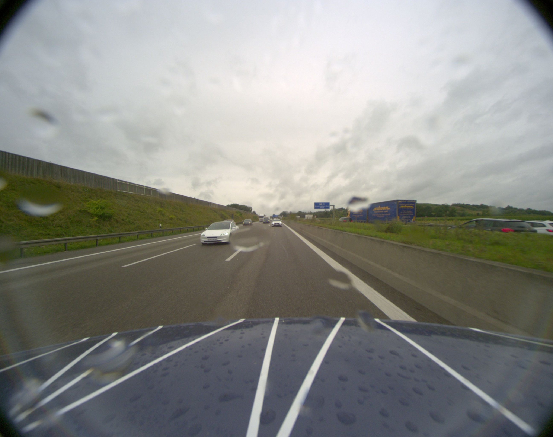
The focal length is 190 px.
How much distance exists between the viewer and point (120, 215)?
23.5 meters

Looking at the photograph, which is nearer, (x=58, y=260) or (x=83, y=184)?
(x=58, y=260)

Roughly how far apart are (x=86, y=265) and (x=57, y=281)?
2.43 meters

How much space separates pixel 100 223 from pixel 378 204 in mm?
35242

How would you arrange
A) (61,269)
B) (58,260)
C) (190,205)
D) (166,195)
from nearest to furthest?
(61,269), (58,260), (166,195), (190,205)

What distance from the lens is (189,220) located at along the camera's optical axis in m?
37.7

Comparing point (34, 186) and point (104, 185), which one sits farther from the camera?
point (104, 185)

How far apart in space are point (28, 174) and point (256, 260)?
27718 mm

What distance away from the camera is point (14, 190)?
1625cm

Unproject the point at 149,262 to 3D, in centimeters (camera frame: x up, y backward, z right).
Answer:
(-174, -811, -536)

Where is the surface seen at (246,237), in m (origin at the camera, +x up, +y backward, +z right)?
(-1.50, -17.45, -2.76)

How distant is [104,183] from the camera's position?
28.2 meters

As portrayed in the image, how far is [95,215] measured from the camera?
19.4 metres

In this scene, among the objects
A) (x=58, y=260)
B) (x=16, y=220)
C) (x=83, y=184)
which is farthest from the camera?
(x=83, y=184)

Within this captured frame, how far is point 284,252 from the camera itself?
366 inches

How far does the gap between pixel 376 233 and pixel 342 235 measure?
1.54 metres

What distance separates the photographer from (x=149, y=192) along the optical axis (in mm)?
38038

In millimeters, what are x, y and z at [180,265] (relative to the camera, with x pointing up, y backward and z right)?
(-1697, -7406, -3709)

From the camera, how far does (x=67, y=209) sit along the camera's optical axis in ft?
59.5

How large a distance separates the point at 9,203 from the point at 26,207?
82 centimetres

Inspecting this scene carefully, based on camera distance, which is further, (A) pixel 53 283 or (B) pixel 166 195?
(B) pixel 166 195

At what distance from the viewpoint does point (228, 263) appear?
7492 millimetres

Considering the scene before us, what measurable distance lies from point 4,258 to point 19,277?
5766 millimetres
